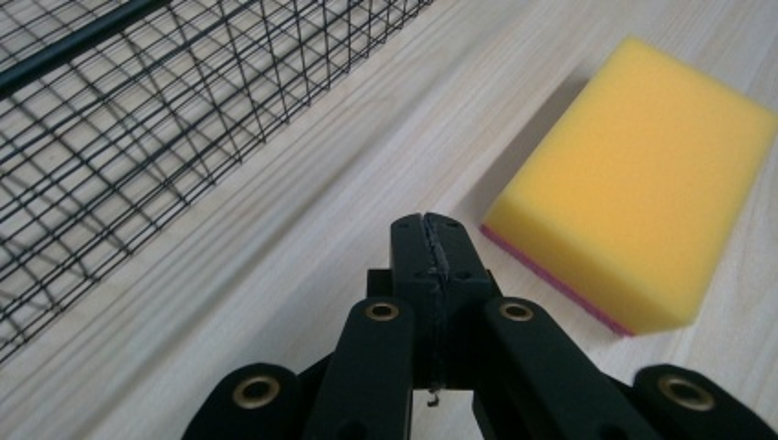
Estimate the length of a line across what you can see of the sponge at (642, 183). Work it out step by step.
Real size ≈ 6.8 cm
Endpoints: (558, 121), (723, 243)
Size in the image = √((723 - 558)² + (243 - 121)²) = 205 px
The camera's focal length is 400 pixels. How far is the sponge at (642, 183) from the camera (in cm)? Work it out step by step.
Depth = focal length · real size / size in the image = 400 · 6.8 / 205 = 13.3 cm
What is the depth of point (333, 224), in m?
0.158
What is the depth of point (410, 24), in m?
0.206
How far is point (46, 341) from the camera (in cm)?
13.4
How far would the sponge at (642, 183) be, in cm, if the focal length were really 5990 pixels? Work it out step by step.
Depth = focal length · real size / size in the image = 5990 · 6.8 / 205 = 198.7 cm
